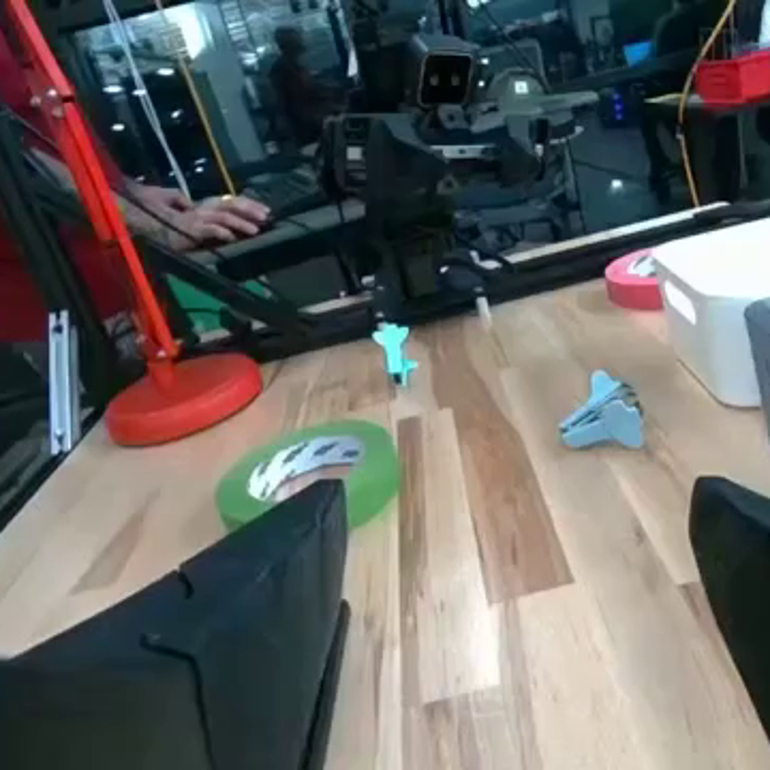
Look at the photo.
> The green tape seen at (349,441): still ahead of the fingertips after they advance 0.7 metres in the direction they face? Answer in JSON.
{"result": false}
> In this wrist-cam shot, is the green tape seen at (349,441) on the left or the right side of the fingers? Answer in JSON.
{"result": "left"}
